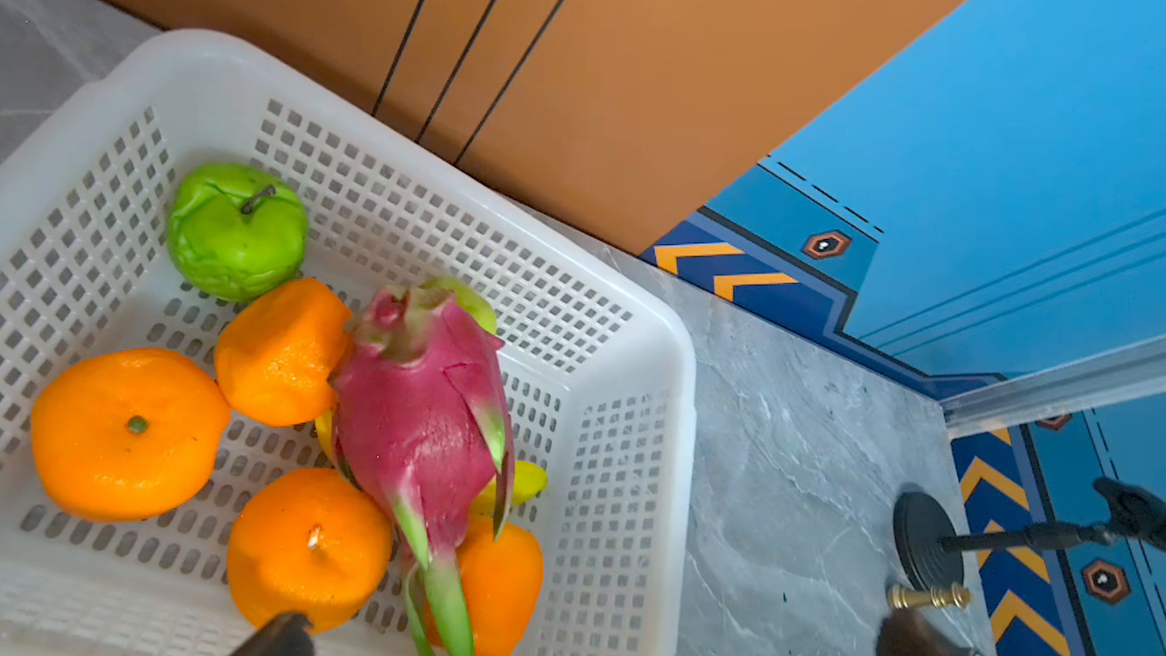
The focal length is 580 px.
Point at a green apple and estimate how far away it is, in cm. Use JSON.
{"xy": [237, 241], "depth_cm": 29.7}
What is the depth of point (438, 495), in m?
0.278
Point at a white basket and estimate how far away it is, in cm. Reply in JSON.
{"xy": [676, 361], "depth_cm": 40.3}
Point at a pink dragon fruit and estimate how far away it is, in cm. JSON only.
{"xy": [426, 415], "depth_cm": 27.0}
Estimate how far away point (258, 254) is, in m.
0.302
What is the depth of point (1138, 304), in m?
0.634
